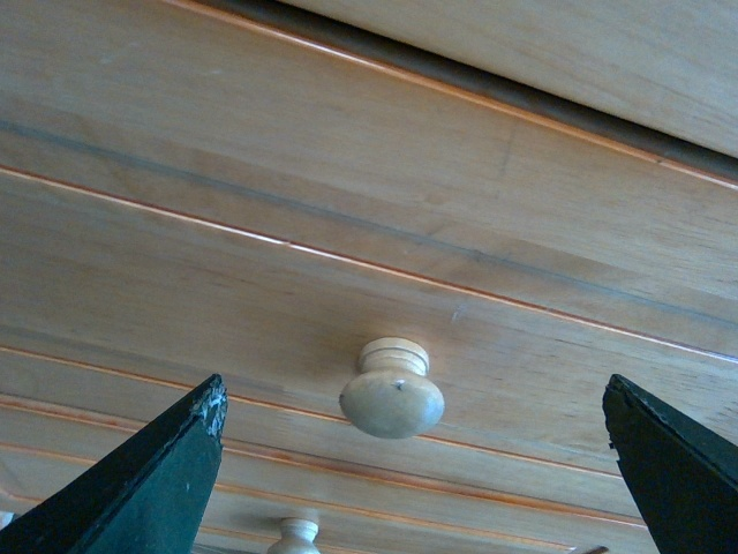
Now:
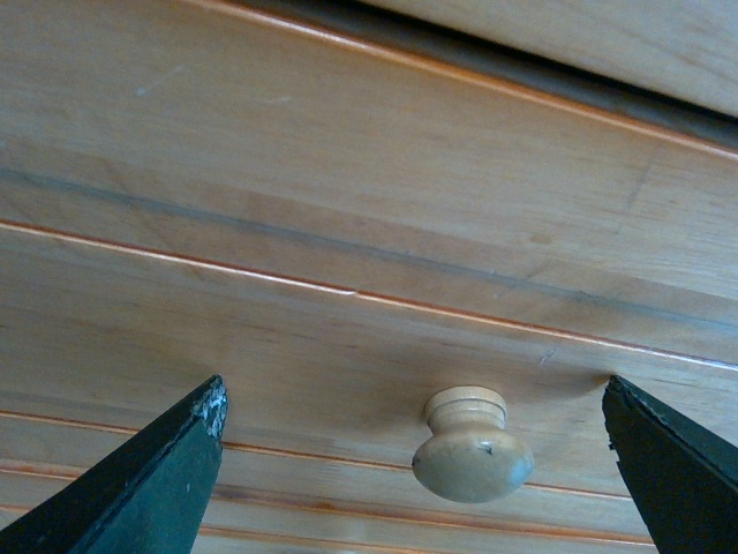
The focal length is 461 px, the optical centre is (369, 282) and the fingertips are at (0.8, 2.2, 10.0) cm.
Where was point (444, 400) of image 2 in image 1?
[372, 349]
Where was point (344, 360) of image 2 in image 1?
[284, 307]
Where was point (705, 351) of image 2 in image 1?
[595, 314]
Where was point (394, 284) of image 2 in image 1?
[320, 236]
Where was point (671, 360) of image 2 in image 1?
[567, 321]
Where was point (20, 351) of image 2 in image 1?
[11, 285]
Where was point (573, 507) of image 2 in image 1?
[508, 471]
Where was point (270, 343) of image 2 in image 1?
[220, 287]
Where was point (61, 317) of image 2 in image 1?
[45, 255]
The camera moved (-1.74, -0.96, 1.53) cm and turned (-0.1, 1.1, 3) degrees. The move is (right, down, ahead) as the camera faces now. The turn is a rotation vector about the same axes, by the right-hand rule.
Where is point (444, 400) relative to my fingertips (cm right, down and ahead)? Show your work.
Match in image 1: (372, 349)
Lens distortion: small
With the camera's turn undone = (372, 349) rotated by (0.1, -1.1, -3) degrees = (367, 348)
Parallax in x = 367 − 444 = -77 px
Pixels from centre = 367 − 369 = -2 px
Depth = (focal length × move right − pixels from centre × move ahead) ÷ parallax = (461 × (-1.74) − (-2) × 1.53) ÷ (-77) = (-802.14 − (-3.06)) ÷ (-77) = -799.08 ÷ (-77) = 10.4 cm
Right of the camera = (x − centre x) × depth ÷ focal length = (444 − 369) × 10.4 ÷ 461 = 1.7 cm
Down from the camera = (y − centre y) × depth ÷ focal length = (400 − 282) × 10.4 ÷ 461 = 2.7 cm
From the fingertips = (right, down, depth) − fingertips = (1.7, 2.7, 10.4) − (0.8, 2.2, 10.0) = (0.9, 0.5, 0.4) cm
If I closed now, would that point be between the fingertips? yes
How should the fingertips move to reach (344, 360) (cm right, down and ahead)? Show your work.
Match in image 1: (284, 307)
Lens distortion: small
With the camera's turn undone = (284, 307) rotated by (0.1, -1.1, -3) degrees = (276, 311)
Parallax in x = 276 − 344 = -68 px
Pixels from centre = 276 − 369 = -93 px
Depth = (focal length × move right − pixels from centre × move ahead) ÷ parallax = (461 × (-1.74) − (-93) × 1.53) ÷ (-68) = (-802.14 − (-142.29)) ÷ (-68) = -659.85 ÷ (-68) = 9.7 cm
Right of the camera = (x − centre x) × depth ÷ focal length = (344 − 369) × 9.7 ÷ 461 = -0.5 cm
Down from the camera = (y − centre y) × depth ÷ focal length = (360 − 282) × 9.7 ÷ 461 = 1.6 cm
From the fingertips = (right, down, depth) − fingertips = (-0.5, 1.6, 9.7) − (0.8, 2.2, 10.0) = (-1.3, -0.6, -0.3) cm
If I closed now, would that point be between the fingertips? yes
